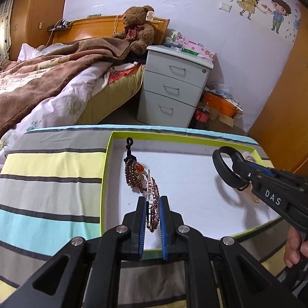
What's the range from the camera to the spot at pixel (204, 171), in millimeters? Return JSON.
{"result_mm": 216}
In this picture, how far from the camera is the striped cloth at (42, 180), in millimeters? Return JSON.
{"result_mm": 150}
Estimate depth: the spot at pixel (66, 201). I need it in millimeters. Return JSON.
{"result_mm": 143}
I'd like to know how much farther the spot at pixel (137, 192) is than the spot at pixel (144, 269) from where the camera is. I need it in millimeters. Return JSON.
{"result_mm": 57}
Which sits closer to the camera, the spot at pixel (254, 223) or the spot at pixel (249, 97), in this frame? Return JSON.
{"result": "spot at pixel (254, 223)"}
